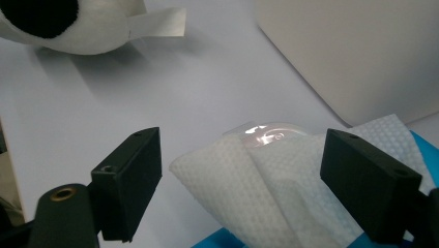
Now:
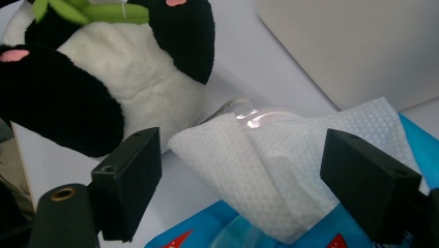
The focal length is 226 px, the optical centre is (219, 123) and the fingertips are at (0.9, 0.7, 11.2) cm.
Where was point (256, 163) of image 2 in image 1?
[263, 190]
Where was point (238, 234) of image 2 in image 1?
out of view
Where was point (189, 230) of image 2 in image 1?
out of view
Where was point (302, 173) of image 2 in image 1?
[312, 196]
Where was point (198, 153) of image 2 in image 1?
[201, 179]
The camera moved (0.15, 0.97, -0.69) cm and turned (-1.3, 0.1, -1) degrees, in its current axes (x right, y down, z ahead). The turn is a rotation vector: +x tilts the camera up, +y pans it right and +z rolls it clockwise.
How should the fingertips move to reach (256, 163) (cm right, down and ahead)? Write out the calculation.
Same point in image 1: (263, 190)
Lens distortion: small
With the camera's turn undone = (263, 190) rotated by (1.3, -0.1, 1) degrees = (261, 185)
Disparity in y = 185 - 163 = 22 px
Pixels from centre = 185 - 123 = 62 px
Depth = (focal length * move down - pixels from centre * move ahead) / disparity = (226 * 0.97 - 62 * (-0.69)) / 22 = (219.22 - (-42.78)) / 22 = 262 / 22 = 11.9 cm
Right of the camera = (x - centre x) * depth / focal length = (256 - 219) * 11.9 / 226 = 1.9 cm
Down from the camera = (y - centre y) * depth / focal length = (163 - 123) * 11.9 / 226 = 2.1 cm
From the fingertips = (right, down, depth) - fingertips = (1.9, 2.1, 11.9) - (0.9, 0.7, 11.2) = (1.0, 1.4, 0.7) cm
Would the fingertips close on that exact spot? maybe
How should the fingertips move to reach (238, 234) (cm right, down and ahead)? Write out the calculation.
Same point in image 1: out of view, so can't triangulate
Estimated depth ~ 11.8 cm
Right of the camera = (x - centre x) * depth / focal length = (238 - 219) * 11.8 / 226 = 1.0 cm
Down from the camera = (y - centre y) * depth / focal length = (234 - 123) * 11.8 / 226 = 5.8 cm
From the fingertips = (right, down, depth) - fingertips = (1.0, 5.8, 11.8) - (0.9, 0.7, 11.2) = (0.1, 5.1, 0.6) cm
Would the fingertips close on that exact spot? no
